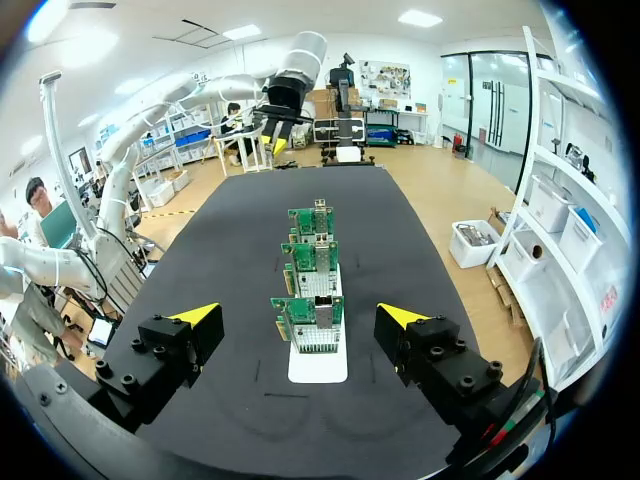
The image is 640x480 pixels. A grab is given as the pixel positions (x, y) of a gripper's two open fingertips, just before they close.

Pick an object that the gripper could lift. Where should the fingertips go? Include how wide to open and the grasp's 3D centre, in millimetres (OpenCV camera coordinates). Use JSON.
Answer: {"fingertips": [[269, 306], [351, 320]], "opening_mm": 83, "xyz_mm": [0, 76, 193]}

